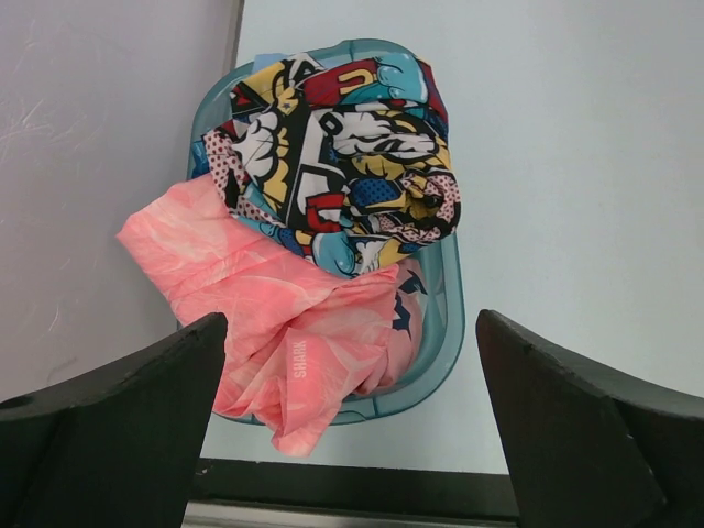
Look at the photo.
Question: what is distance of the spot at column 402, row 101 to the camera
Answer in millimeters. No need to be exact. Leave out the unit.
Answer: 336

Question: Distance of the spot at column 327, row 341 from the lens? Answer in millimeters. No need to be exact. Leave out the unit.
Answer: 299

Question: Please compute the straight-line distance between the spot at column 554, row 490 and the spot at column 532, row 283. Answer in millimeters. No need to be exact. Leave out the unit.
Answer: 345

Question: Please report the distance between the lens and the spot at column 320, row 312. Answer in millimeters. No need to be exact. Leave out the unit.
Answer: 339

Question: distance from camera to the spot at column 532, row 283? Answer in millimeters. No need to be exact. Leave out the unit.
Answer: 411

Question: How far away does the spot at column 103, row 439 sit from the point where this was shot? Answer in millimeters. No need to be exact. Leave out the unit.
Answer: 76

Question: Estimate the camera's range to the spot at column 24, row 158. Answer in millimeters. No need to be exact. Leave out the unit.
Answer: 319

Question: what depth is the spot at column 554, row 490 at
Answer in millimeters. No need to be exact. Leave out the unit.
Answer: 92

